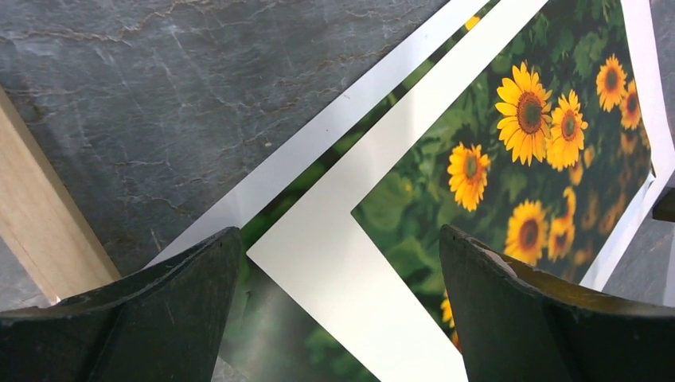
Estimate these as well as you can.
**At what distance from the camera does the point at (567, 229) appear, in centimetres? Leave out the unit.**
29.5

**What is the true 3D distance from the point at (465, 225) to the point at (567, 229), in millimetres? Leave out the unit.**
133

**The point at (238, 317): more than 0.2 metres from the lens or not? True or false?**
False.

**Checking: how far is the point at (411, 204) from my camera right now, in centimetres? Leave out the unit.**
20.0

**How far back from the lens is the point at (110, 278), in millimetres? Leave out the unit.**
118

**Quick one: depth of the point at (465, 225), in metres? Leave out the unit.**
0.226

